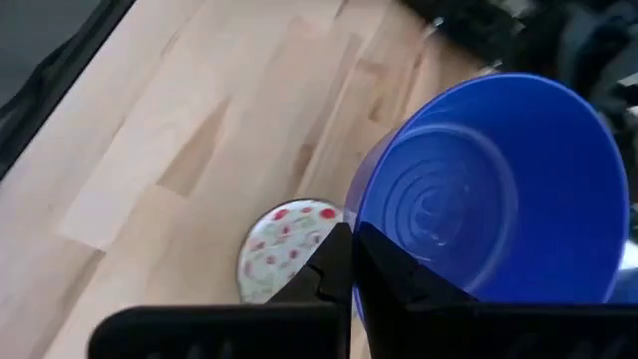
Depth of the floral bowl at (282, 248) from the viewer?

Estimated at 32.4cm.

The spot at pixel (405, 55) or the spot at pixel (597, 128): which one is farther away from the camera?

I'd go with the spot at pixel (405, 55).

Depth of the spot at pixel (104, 94) from the viewer?

Around 29.6cm.

Looking at this photo, what's the depth of the spot at pixel (506, 107)?

Maybe 13.8cm.

Distance from camera: which is greater, the spot at pixel (553, 189) or the spot at pixel (66, 26)?

Looks like the spot at pixel (66, 26).

Estimate the distance between the camera and the spot at pixel (22, 42).

Around 28.0cm.

Judging from the image, how far is the floral bowl at (282, 248) from the spot at pixel (104, 94)?

The distance is about 22.2cm.

Report the point-to-point distance between the spot at pixel (506, 107) and the spot at pixel (66, 26).

37.1cm or so.

